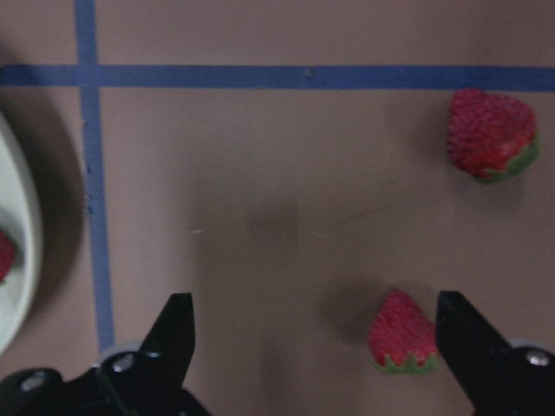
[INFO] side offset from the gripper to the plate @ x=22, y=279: left: 13.8 centimeters
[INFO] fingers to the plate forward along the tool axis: 3.2 centimeters
